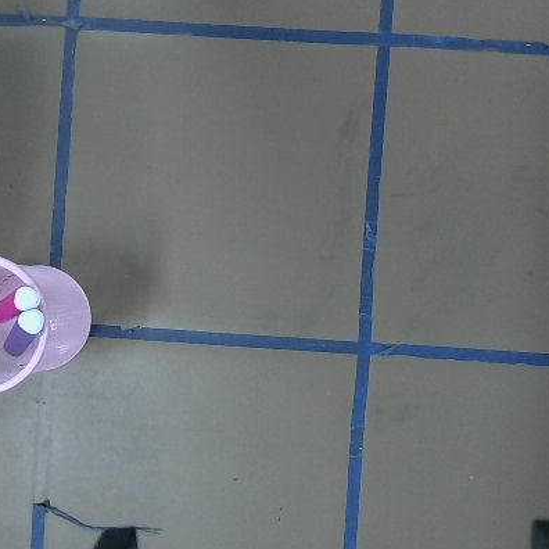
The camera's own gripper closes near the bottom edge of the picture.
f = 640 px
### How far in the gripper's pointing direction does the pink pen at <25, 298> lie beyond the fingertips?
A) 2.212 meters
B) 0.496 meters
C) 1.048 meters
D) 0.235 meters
D

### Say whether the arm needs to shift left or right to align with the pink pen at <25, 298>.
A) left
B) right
A

